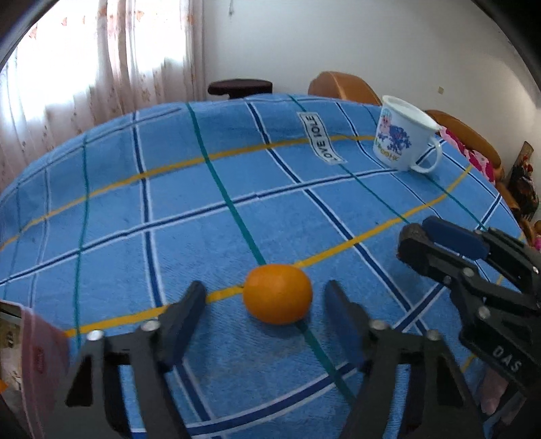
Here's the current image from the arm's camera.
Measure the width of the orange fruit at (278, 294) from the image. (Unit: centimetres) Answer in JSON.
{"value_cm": 3.9}

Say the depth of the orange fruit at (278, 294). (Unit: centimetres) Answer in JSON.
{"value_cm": 10.3}

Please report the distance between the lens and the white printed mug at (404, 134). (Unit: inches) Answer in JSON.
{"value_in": 8.4}

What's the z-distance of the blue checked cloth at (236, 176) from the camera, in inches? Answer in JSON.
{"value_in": 8.2}

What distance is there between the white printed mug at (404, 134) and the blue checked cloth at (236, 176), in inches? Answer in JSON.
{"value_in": 9.3}

